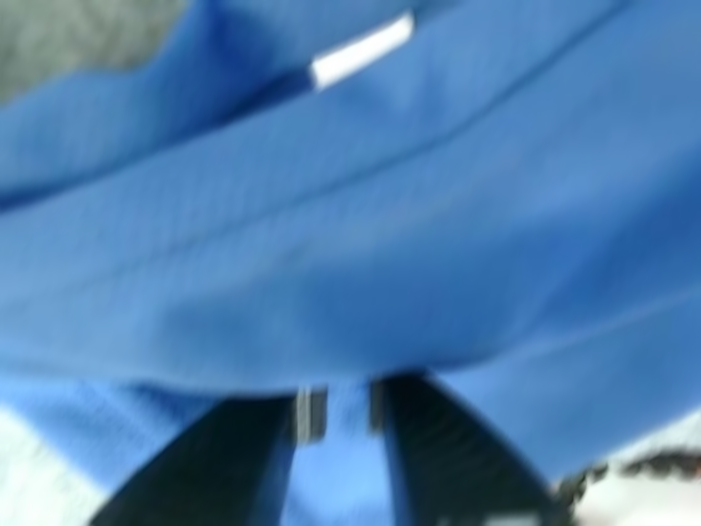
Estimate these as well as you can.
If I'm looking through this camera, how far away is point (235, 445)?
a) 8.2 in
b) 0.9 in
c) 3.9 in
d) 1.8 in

c) 3.9 in

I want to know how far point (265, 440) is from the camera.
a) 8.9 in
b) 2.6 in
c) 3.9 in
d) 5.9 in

c) 3.9 in

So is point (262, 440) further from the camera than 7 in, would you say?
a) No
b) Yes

a) No

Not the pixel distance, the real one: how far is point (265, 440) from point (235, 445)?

0.2 in

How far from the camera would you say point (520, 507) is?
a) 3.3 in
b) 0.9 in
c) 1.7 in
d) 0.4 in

a) 3.3 in

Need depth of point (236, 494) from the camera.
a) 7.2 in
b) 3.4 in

b) 3.4 in

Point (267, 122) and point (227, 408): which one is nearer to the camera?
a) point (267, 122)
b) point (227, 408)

a) point (267, 122)

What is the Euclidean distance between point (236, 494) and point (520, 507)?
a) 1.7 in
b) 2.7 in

a) 1.7 in

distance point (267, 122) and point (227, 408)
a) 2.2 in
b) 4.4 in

a) 2.2 in

